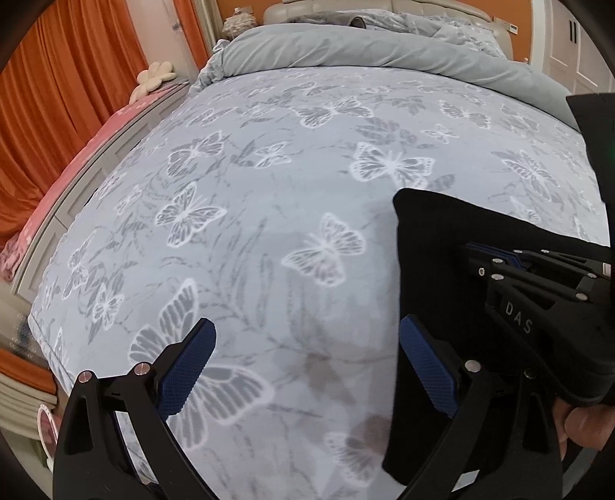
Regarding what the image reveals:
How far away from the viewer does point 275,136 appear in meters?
0.362

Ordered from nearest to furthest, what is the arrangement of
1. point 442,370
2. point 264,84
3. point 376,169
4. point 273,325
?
point 442,370
point 273,325
point 376,169
point 264,84

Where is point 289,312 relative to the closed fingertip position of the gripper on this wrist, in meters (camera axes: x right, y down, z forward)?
(-0.013, 0.017, 0.059)

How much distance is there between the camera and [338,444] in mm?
123

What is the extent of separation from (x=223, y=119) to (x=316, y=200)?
0.375 metres

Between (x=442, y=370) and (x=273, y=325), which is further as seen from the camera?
(x=273, y=325)

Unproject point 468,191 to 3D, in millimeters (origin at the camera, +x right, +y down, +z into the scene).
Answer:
(199, -71, 234)

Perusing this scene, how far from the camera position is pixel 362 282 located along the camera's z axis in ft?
0.640

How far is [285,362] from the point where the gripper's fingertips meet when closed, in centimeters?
6.4

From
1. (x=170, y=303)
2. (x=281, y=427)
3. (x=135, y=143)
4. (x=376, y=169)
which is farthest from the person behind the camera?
(x=135, y=143)

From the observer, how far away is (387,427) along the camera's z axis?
0.408ft

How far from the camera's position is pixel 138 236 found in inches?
10.92

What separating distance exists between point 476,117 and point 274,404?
0.600 meters

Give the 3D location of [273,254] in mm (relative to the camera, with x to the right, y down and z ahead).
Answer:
(-31, 4, 225)

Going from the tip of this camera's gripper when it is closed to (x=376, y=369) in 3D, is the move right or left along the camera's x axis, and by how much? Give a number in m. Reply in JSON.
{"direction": "right", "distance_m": 0.052}

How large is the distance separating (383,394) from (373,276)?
9.8cm

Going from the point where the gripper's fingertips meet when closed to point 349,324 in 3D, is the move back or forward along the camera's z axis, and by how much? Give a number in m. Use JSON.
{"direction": "forward", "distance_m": 0.046}

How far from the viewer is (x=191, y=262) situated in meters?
0.236

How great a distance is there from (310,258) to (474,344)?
0.155 m

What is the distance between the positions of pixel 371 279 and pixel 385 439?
13.1 centimetres

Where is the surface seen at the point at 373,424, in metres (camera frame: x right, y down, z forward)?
(0.047, 0.122, 0.129)

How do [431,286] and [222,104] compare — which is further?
[222,104]

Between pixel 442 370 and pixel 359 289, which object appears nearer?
pixel 442 370

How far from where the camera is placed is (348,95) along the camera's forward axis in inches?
17.48

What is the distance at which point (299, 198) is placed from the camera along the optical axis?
26.3 centimetres

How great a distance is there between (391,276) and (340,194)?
0.112 metres

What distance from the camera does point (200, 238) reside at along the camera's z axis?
0.253 metres
